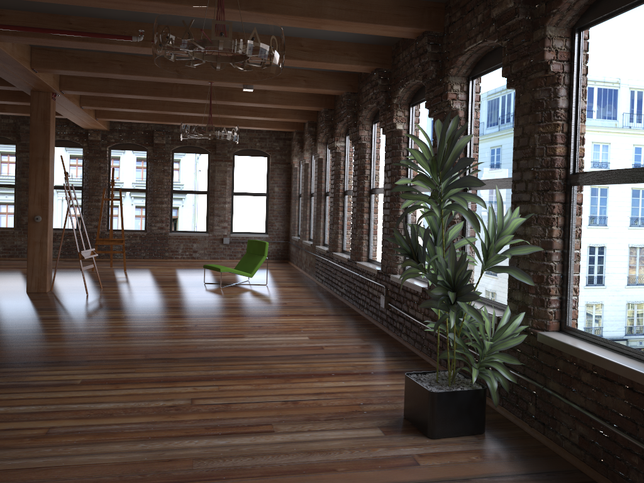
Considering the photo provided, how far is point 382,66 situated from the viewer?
6.58 meters

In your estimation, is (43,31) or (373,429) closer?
(373,429)

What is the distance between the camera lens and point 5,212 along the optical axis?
12999mm

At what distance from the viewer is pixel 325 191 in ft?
35.6

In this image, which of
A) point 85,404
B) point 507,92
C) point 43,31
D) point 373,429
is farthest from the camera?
point 43,31

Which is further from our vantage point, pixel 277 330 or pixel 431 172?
pixel 277 330

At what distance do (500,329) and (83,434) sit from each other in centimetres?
275

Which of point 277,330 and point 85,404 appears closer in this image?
point 85,404

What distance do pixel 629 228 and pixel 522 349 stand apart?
1161mm

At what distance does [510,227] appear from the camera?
3400 millimetres

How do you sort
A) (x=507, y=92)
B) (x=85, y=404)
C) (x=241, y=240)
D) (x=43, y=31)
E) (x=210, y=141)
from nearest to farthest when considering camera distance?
(x=85, y=404) < (x=507, y=92) < (x=43, y=31) < (x=210, y=141) < (x=241, y=240)

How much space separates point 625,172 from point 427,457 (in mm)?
2019

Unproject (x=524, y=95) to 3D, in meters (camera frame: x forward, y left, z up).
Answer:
(3.92, -1.42, 0.84)

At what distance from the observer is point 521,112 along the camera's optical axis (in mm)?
3942

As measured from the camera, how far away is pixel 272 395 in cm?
431

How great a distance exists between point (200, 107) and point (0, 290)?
4561 millimetres

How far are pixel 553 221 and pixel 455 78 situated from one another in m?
1.92

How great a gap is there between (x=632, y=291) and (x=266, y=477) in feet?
7.45

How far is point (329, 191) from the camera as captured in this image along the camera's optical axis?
1067 cm

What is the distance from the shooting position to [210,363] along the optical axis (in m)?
5.10

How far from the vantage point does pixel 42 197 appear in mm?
8543

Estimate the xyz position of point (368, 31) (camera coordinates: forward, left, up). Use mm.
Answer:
(5216, -433, 1729)

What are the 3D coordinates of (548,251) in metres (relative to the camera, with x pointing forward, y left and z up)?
(3.71, -1.51, -0.24)
